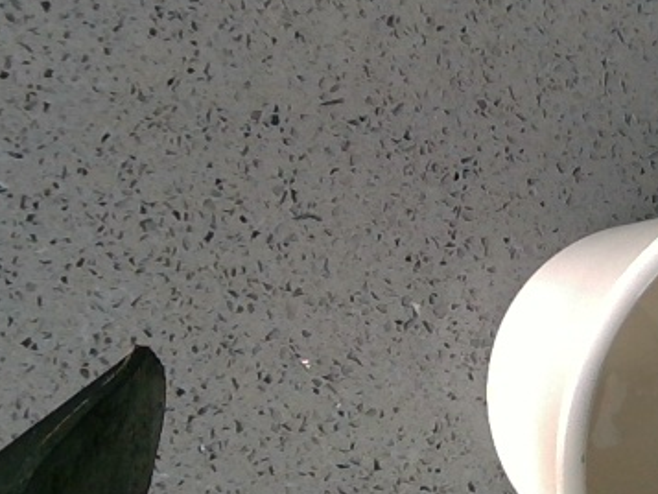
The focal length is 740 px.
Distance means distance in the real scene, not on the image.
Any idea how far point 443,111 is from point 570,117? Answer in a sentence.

My estimate is 35 millimetres.

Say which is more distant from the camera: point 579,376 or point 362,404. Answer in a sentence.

Point 362,404 is farther.

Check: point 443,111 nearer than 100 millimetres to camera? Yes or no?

no

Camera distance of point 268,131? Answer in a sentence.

Point 268,131 sits about 194 millimetres away.

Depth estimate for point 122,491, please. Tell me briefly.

About 92 millimetres.

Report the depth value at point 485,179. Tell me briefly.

About 192 millimetres from the camera.

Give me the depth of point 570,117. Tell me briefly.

About 193 millimetres from the camera.

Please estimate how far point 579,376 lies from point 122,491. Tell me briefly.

Around 61 millimetres.

